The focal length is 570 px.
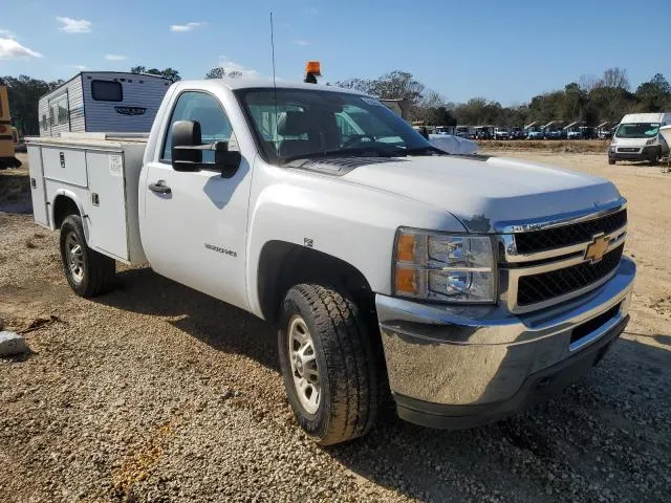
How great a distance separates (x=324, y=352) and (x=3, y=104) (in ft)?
52.4

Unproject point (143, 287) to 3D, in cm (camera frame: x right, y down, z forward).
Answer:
(-203, 38, 604)

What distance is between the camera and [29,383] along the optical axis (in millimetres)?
3809

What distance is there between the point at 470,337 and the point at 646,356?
264 centimetres

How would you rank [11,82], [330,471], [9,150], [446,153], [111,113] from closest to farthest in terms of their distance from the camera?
[330,471], [446,153], [111,113], [9,150], [11,82]

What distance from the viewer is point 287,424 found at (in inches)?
130

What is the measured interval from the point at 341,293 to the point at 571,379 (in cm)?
121

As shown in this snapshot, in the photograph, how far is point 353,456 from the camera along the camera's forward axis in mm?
3035

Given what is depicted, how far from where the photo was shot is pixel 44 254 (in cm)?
779

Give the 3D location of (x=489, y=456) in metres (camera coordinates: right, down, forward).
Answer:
(0.82, 1.09, 3.04)

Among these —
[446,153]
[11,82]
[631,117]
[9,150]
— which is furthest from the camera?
[11,82]

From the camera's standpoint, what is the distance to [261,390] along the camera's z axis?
12.2 feet

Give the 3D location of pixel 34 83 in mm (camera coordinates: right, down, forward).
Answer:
(-35969, -20080, 68250)

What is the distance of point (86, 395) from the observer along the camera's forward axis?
364 centimetres

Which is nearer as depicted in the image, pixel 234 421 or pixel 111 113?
pixel 234 421

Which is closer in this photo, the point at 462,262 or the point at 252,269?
the point at 462,262

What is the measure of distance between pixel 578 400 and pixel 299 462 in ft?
6.01

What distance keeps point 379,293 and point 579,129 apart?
262 feet

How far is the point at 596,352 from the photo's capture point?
9.45 feet

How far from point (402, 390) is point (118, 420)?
177cm

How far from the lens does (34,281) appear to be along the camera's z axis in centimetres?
636

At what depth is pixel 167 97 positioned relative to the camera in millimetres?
4367

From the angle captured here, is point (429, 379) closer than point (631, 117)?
Yes
